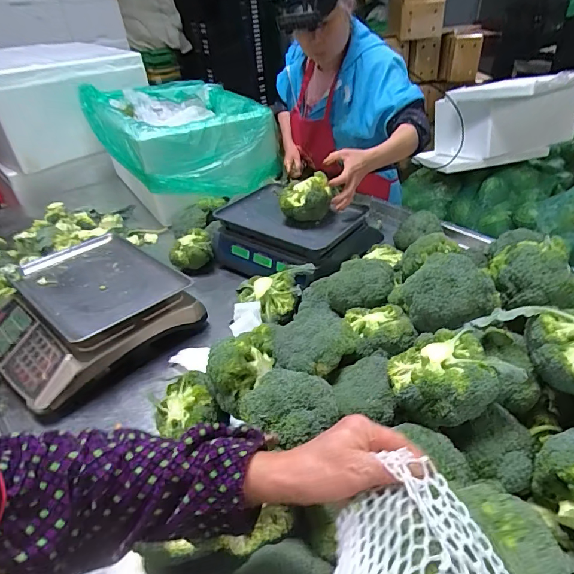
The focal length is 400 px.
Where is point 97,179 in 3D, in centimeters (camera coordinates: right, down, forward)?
(-65.7, -36.7, 150.8)

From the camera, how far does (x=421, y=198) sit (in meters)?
2.01

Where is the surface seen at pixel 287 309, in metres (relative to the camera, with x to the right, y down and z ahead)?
(0.002, 0.049, 0.816)

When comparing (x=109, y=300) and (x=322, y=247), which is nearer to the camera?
(x=109, y=300)

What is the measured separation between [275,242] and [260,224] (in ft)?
0.30

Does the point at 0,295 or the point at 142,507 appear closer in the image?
the point at 142,507

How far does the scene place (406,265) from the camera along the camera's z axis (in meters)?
0.75

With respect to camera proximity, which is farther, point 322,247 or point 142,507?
point 322,247

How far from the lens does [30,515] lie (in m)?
0.29

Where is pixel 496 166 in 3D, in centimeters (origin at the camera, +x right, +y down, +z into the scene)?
(100.4, -57.2, 189.6)

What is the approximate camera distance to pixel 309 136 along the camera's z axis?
1281 millimetres

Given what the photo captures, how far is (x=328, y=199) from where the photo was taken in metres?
0.90

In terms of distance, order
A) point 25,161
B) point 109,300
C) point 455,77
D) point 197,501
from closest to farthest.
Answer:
point 197,501, point 109,300, point 25,161, point 455,77

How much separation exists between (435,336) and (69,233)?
104.9 centimetres

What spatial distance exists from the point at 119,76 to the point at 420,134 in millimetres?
1162

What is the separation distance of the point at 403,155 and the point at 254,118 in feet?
1.51

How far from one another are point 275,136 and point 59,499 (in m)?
1.14

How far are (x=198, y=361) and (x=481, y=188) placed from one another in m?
1.65

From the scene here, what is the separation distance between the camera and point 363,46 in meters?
1.13

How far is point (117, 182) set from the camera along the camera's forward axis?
4.939 feet

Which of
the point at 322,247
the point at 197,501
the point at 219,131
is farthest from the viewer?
the point at 219,131

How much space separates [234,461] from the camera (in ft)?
1.07

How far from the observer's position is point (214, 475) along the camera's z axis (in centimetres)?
32.3
